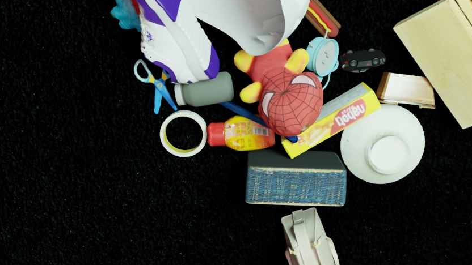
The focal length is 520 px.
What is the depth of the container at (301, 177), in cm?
101.4
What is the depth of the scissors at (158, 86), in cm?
103.4
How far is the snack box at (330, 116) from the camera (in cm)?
102.4
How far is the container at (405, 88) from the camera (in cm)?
103.9
